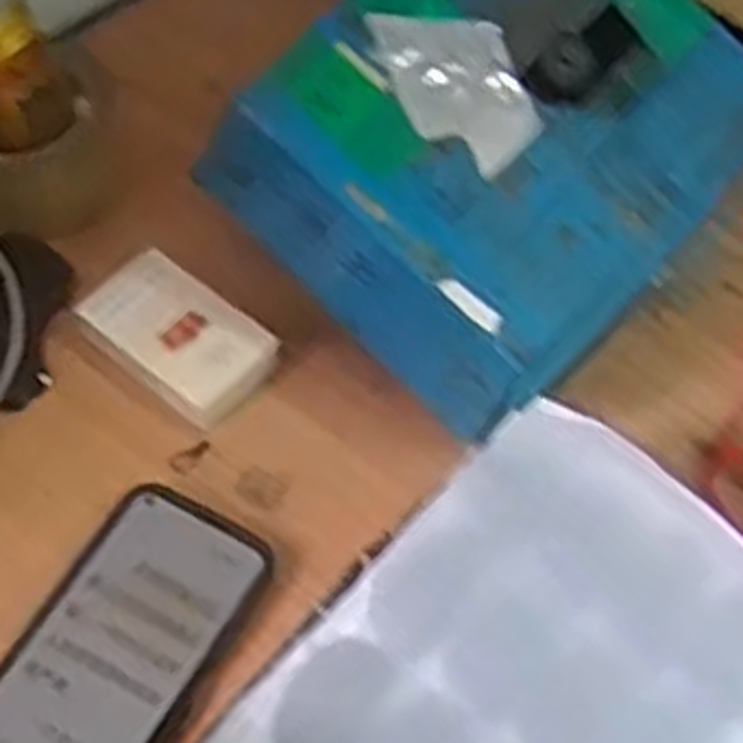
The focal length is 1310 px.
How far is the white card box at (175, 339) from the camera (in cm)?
65.9
